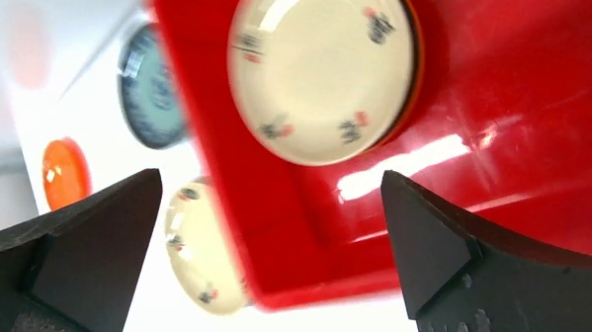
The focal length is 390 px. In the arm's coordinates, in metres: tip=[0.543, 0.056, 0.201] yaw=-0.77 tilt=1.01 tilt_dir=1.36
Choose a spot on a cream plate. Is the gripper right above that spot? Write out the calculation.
Cream plate: pixel (322, 50)
Where the gripper would land: (428, 144)
Gap right in the image ≈ -0.066 m
Gap up in the image ≈ 0.067 m
Image right, in the arm's axes = (cos(yaw), sin(yaw)) = (cos(-0.77), sin(-0.77)) = (0.718, -0.696)
Image up, in the arm's axes = (-sin(yaw), cos(yaw)) = (0.696, 0.718)
Move = gap right * image right + gap up * image up = -0.066 * (0.718, -0.696) + 0.067 * (0.696, 0.718) = (-0.001, 0.094) m
Goal = tip + move = (0.543, 0.056) + (-0.001, 0.094) = (0.542, 0.150) m
Length of the move = sqrt((-0.001)^2 + 0.094^2) = 0.094 m
Lined up (within 0.02 m)? 0.094 >= 0.02, so no
